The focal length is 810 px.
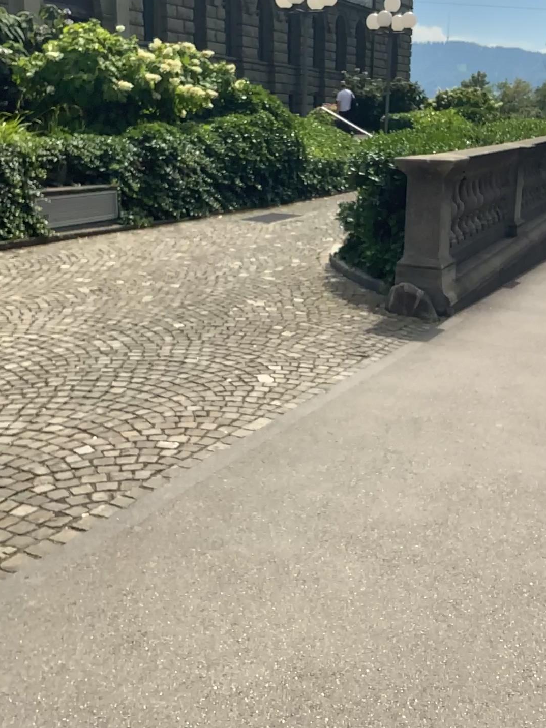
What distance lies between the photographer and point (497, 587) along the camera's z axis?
2.73 meters

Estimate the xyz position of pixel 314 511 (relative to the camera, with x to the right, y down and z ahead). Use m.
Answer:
(0.16, 0.58, 3.24)

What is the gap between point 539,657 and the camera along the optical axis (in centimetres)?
239

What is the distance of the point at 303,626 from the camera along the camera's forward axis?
249cm

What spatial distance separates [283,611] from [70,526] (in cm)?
96

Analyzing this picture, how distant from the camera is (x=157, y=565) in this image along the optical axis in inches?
110

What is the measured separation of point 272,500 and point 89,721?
4.48 ft

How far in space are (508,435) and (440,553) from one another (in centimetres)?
138

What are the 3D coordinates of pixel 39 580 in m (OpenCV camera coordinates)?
(-0.75, 0.69, 2.68)

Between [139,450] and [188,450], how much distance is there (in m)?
0.23

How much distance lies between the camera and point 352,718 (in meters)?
2.12

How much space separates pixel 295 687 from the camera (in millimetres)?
2219

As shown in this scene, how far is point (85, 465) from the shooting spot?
362 cm

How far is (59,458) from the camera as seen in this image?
12.1 feet

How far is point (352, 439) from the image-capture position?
4016 millimetres

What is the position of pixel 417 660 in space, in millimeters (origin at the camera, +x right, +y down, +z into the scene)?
(407, 833, 2342)
